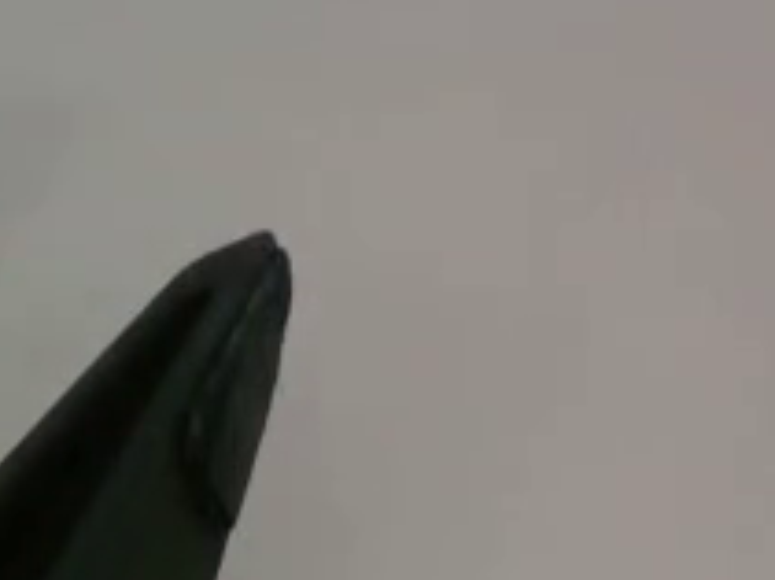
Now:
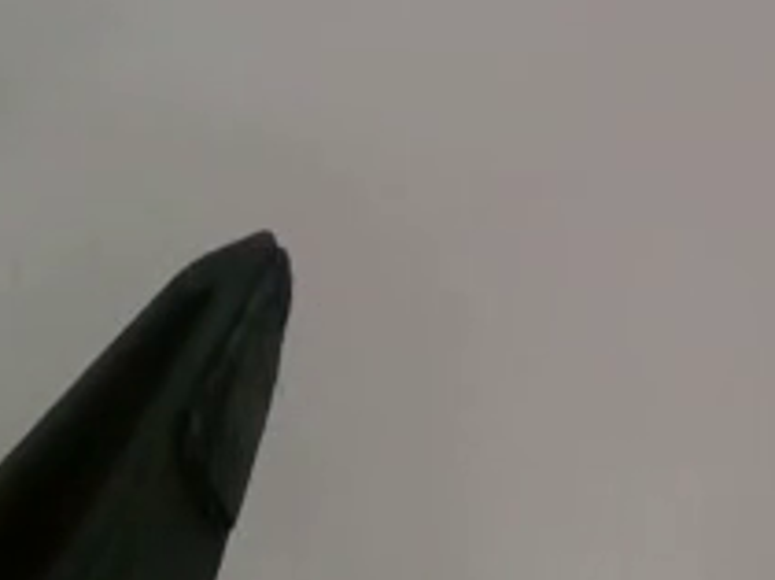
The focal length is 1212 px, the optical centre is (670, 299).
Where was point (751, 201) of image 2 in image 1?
[642, 397]
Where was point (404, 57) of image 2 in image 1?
[330, 242]
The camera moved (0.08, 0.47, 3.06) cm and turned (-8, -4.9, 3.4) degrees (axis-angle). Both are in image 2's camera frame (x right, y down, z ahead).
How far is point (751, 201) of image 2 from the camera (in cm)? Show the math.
In image 1: (642, 397)
Lens distortion: small
With the camera's turn undone = (642, 397) rotated by (8, 4.9, -3.4) degrees = (747, 226)
Shift in y = 226 − 201 = 25 px
Pixels from centre = 226 − 299 = -73 px
Depth = (focal length × move down − pixels from centre × move ahead) ÷ shift = (1212 × 0.47 − (-73) × 3.06) ÷ 25 = (569.64 − (-223.38)) ÷ 25 = 793.02 ÷ 25 = 31.7 cm
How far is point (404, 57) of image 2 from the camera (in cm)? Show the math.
In image 1: (330, 242)
Lens distortion: small
With the camera's turn undone = (330, 242) rotated by (8, 4.9, -3.4) degrees = (428, 90)
Shift in y = 90 − 57 = 33 px
Pixels from centre = 90 − 299 = -209 px
Depth = (focal length × move down − pixels from centre × move ahead) ÷ shift = (1212 × 0.47 − (-209) × 3.06) ÷ 33 = (569.64 − (-639.54)) ÷ 33 = 1209.18 ÷ 33 = 36.6 cm
